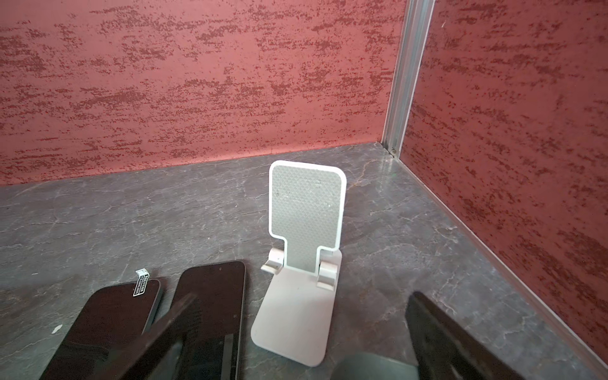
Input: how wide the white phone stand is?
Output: I'd say 68mm.
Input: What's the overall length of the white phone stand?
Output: About 148mm.
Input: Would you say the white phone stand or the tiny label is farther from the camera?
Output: the tiny label
